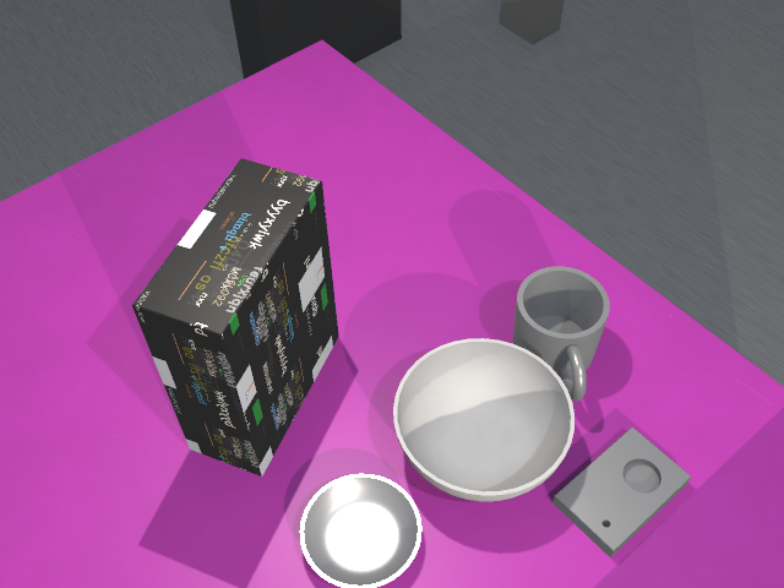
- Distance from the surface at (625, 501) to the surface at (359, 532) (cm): 19.4
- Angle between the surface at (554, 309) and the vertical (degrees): 3
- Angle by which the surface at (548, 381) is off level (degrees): 76
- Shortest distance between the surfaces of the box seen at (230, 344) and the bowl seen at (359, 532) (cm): 4.8
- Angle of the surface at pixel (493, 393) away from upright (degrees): 52
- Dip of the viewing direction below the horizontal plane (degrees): 52
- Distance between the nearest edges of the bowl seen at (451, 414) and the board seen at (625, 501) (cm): 1.7
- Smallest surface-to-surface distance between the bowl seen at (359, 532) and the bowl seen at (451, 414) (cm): 1.8
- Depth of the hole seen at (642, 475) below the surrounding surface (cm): 0.6
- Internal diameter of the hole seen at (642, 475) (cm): 2.8
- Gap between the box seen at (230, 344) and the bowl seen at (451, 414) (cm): 7.8
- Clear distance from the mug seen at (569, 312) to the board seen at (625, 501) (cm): 4.0
